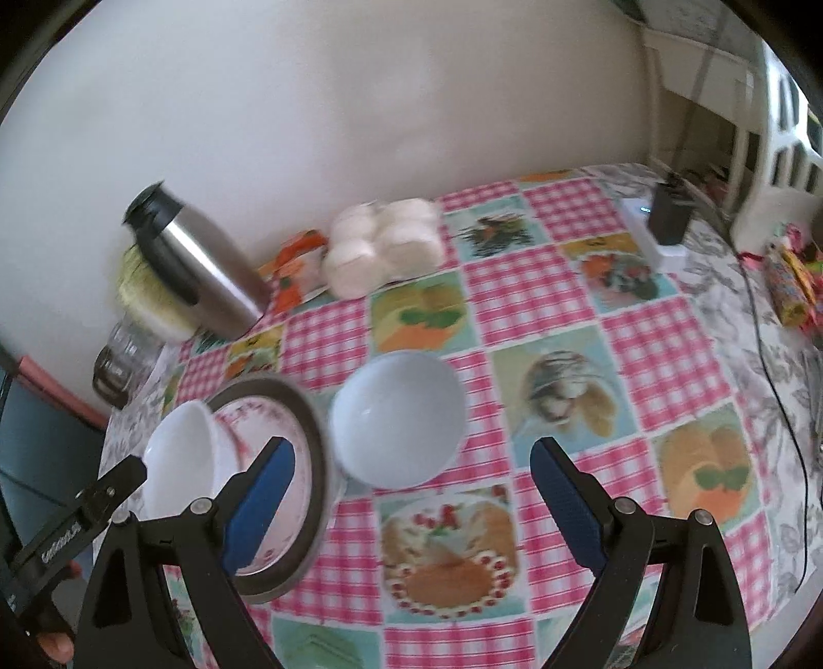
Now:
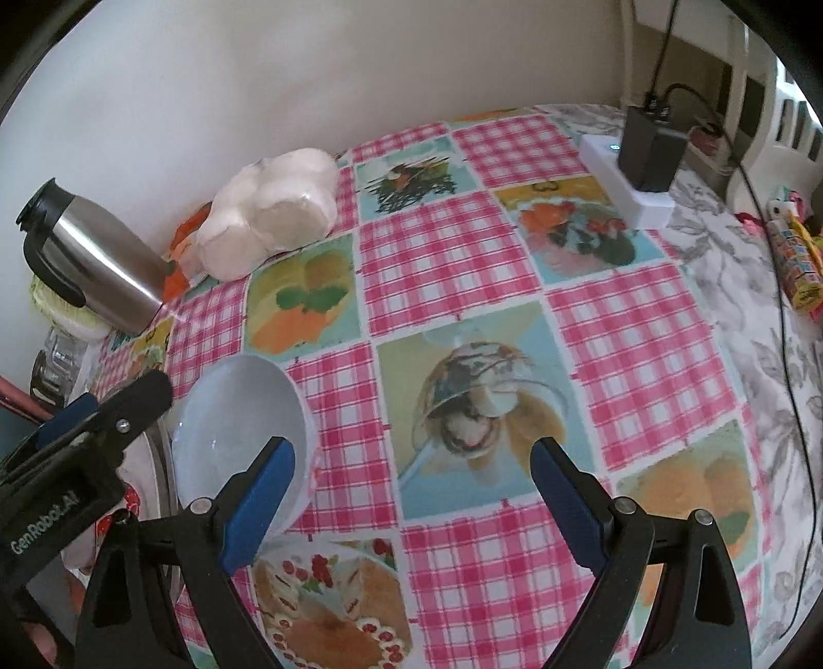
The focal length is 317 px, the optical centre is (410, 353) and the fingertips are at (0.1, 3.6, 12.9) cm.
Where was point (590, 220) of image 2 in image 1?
[627, 268]
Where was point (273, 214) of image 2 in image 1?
[401, 250]
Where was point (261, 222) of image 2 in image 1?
[389, 254]
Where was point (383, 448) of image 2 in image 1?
[498, 421]
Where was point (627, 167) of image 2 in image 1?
[653, 227]
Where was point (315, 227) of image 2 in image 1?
[432, 263]
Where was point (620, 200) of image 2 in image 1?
[648, 252]
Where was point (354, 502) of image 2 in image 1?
[476, 460]
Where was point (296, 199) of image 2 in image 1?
[423, 241]
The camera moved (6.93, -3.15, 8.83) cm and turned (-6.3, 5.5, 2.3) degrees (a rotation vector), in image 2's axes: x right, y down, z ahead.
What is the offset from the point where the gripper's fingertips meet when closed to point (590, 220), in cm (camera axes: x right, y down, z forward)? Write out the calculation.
In image 1: (627, 268)
Lens distortion: too large to triangulate
Depth by eye ≈ 21.3 cm
Right of the camera ≈ 14.9 cm
Down from the camera ≈ -11.0 cm
Offset = (right, down, depth) - fingertips = (14.9, -11.0, 21.3) - (0.1, 3.6, 12.9) = (14.8, -14.6, 8.4) cm
Between the fingers? no
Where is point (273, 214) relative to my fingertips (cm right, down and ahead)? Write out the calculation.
In image 1: (401, 250)
Lens distortion: too large to triangulate
Depth by eye ≈ 23.2 cm
Right of the camera ≈ -11.6 cm
Down from the camera ≈ -11.9 cm
Offset = (right, down, depth) - fingertips = (-11.6, -11.9, 23.2) - (0.1, 3.6, 12.9) = (-11.7, -15.5, 10.3) cm
Between the fingers? no
